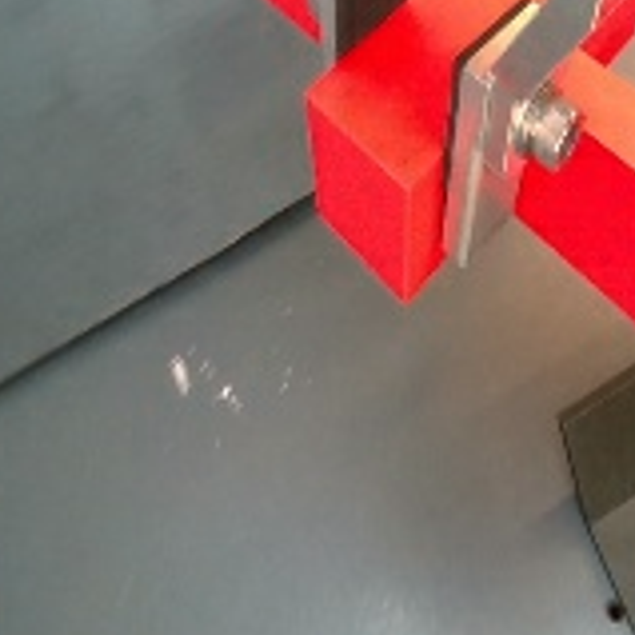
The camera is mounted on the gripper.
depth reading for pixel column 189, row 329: 34.2cm
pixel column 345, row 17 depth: 14.2cm
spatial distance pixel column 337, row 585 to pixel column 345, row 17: 19.6cm
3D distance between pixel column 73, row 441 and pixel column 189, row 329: 7.3cm
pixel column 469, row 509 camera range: 27.3cm
